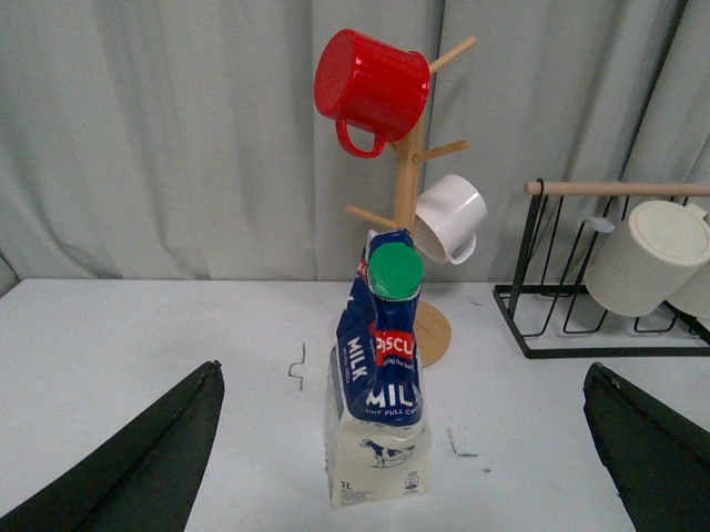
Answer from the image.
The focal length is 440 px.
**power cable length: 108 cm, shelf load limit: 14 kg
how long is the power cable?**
108 cm

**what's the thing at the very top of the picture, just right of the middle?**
It's a red mug hanging on a wooden peg.

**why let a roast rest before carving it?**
Resting lets the juices settle back into the meat so less runs out when it's cut.

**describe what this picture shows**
A milk carton with a green cap stands on a white table in front of a mug tree holding a red and a white mug, with a black dish rack holding pale cups to the right, grey curtains behind, and two dark gripper fingers at the bottom edges.

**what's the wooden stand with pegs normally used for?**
hanging mugs

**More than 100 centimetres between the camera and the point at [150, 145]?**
Nope

